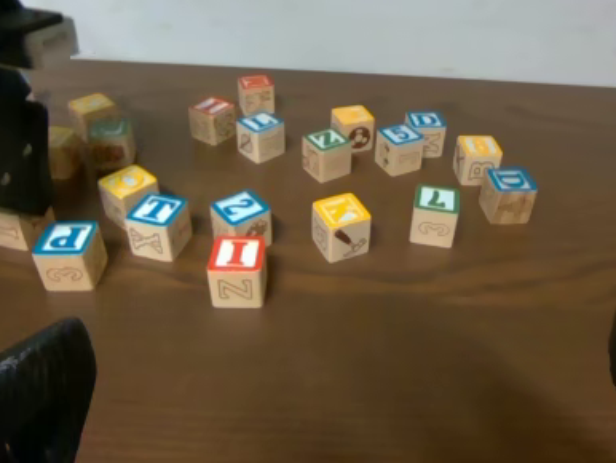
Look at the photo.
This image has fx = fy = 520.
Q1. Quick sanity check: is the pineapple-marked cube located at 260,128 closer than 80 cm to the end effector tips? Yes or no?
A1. yes

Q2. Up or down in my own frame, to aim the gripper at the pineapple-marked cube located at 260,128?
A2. down

